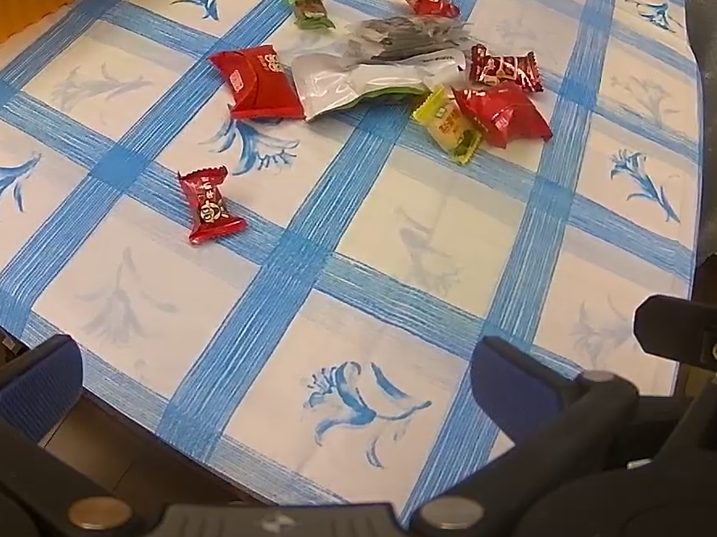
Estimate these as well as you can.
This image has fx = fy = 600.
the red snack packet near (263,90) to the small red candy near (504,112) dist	14.9 cm
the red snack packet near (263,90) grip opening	3.5 cm
